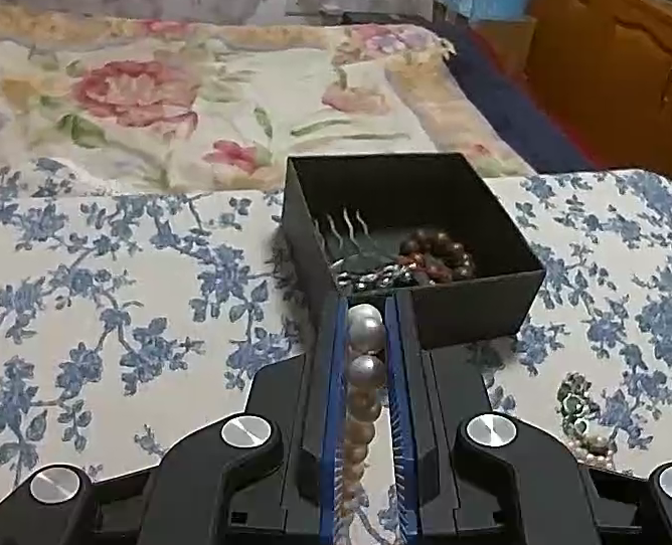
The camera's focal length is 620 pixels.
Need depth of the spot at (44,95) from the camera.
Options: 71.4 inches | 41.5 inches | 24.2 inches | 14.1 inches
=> 41.5 inches
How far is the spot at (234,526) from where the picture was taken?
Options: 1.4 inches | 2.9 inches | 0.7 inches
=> 2.9 inches
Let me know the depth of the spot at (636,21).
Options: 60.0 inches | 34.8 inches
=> 60.0 inches
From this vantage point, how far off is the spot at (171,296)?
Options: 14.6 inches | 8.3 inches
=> 14.6 inches
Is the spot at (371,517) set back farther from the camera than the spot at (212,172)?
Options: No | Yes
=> No
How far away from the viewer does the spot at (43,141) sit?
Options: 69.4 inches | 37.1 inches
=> 37.1 inches
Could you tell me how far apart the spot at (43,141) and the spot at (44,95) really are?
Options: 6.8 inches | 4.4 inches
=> 6.8 inches
